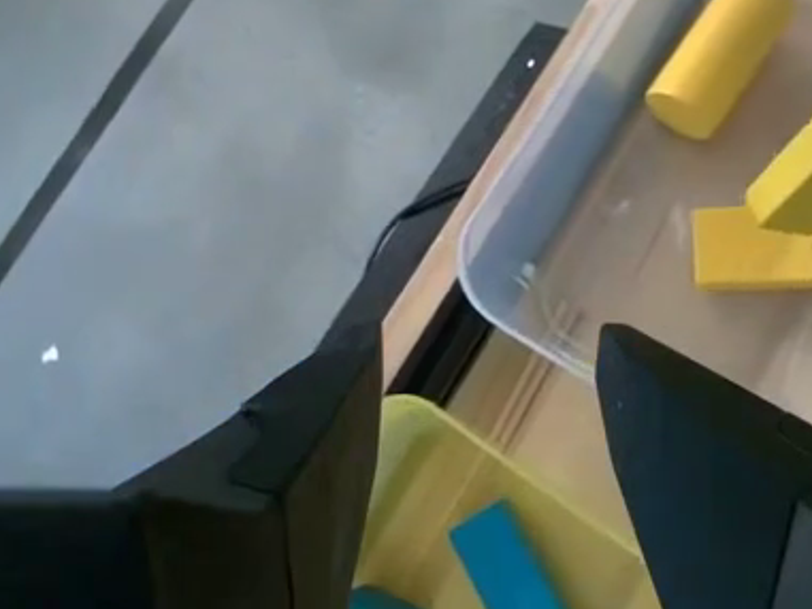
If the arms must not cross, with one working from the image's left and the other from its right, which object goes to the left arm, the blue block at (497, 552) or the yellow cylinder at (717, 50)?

the blue block

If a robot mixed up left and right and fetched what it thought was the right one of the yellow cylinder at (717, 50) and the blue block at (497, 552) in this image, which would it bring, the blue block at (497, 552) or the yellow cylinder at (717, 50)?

the blue block

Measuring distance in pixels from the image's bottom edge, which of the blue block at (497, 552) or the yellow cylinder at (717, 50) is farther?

the yellow cylinder

